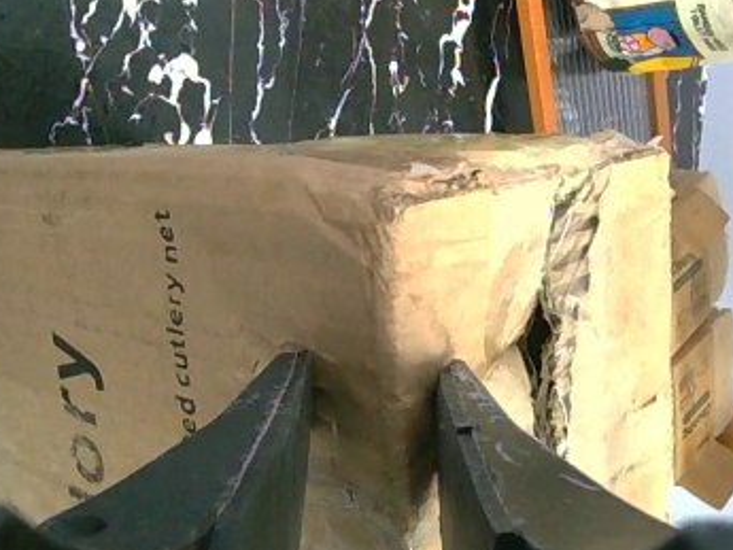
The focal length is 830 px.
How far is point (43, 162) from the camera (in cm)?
19.9
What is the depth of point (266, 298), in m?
0.145
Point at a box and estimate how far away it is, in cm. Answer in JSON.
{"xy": [700, 217], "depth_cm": 58.1}
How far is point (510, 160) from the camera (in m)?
0.156
